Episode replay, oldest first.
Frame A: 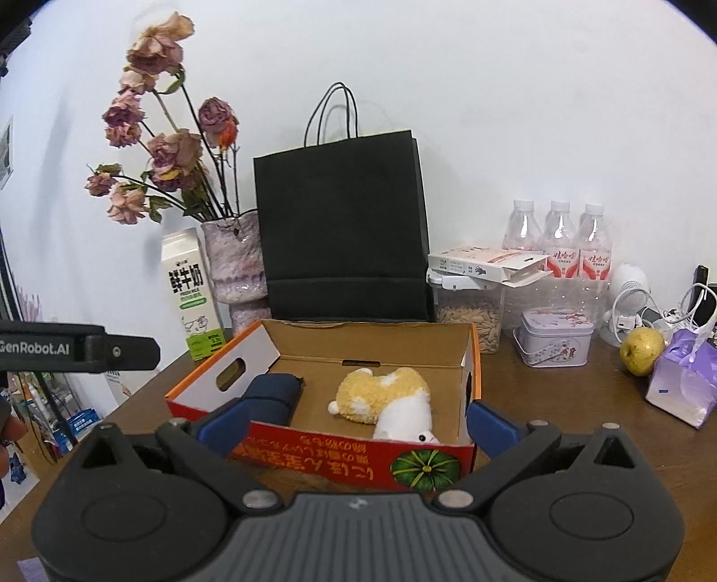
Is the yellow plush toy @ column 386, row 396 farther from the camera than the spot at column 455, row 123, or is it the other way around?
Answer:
The spot at column 455, row 123.
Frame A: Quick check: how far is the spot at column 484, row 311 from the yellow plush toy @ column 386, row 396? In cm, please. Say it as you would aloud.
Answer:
Twenty-one centimetres.
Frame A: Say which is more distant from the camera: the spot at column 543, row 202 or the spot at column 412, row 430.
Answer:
The spot at column 543, row 202.
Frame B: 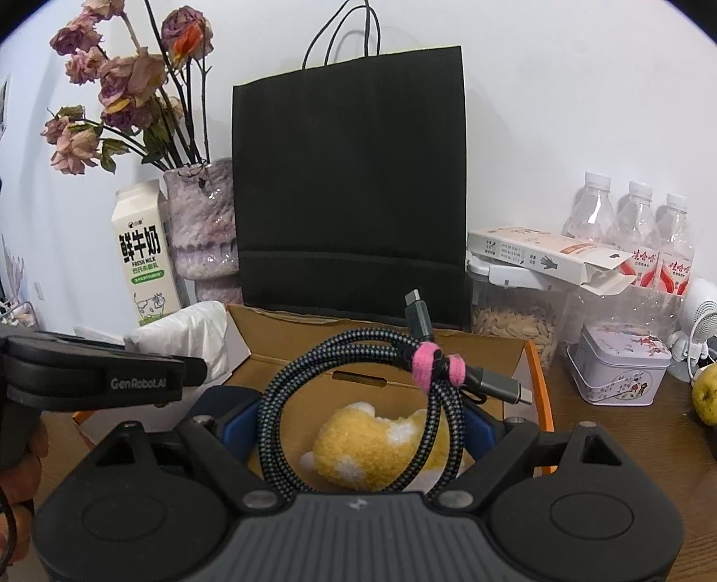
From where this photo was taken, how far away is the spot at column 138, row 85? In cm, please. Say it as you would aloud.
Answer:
Twenty-two centimetres.
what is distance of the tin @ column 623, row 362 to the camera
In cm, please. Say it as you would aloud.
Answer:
Twenty-five centimetres.
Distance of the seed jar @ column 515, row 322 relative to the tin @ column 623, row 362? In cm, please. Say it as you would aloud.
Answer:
Twelve centimetres.
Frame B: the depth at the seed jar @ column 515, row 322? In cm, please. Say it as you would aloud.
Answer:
Thirty-one centimetres.
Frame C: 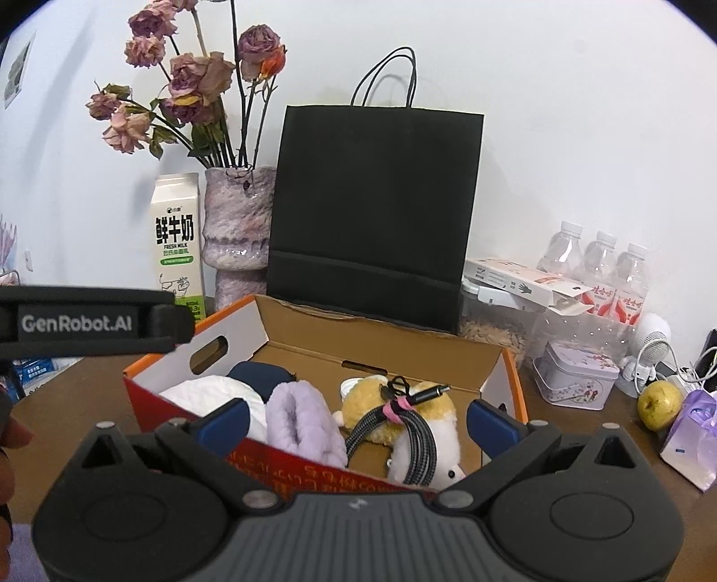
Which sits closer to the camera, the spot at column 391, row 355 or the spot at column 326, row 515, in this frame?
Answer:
The spot at column 326, row 515.
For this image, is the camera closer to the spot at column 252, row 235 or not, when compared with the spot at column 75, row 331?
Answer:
No.
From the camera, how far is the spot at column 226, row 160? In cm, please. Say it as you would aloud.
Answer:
Thirty-eight centimetres.
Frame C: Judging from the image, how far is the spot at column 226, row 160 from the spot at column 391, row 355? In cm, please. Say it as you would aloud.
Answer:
Thirty-four centimetres.
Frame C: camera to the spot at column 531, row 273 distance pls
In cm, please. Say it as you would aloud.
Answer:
Thirty-seven centimetres.
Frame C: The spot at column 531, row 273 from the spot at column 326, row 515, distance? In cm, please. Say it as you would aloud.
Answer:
Forty centimetres.
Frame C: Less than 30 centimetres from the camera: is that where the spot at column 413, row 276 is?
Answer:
No.
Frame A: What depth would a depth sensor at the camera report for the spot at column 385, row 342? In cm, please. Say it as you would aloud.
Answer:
Forty-seven centimetres.
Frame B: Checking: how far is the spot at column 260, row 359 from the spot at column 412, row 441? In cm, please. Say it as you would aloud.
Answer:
Twenty-four centimetres.
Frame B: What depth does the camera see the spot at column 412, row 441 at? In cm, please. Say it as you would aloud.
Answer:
Nineteen centimetres.
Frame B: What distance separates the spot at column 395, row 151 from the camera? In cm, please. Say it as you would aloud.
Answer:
Twenty-six centimetres.
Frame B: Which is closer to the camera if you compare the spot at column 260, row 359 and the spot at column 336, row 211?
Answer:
The spot at column 336, row 211.
